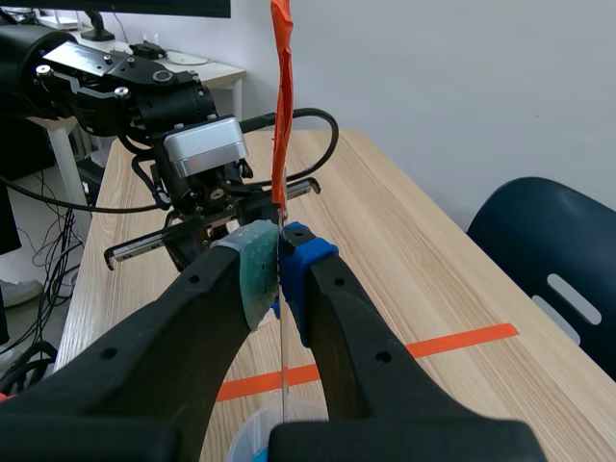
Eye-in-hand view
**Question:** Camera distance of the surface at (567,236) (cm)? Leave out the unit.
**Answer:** 62.7

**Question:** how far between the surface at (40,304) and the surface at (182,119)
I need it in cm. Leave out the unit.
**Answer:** 138.4

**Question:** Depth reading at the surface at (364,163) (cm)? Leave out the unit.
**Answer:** 82.8

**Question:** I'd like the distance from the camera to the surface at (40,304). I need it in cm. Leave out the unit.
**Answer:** 129.8

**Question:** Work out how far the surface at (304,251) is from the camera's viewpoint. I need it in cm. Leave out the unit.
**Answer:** 10.2

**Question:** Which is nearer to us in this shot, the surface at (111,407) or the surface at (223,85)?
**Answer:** surface at (111,407)

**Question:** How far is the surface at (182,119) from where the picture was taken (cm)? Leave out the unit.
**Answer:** 26.9

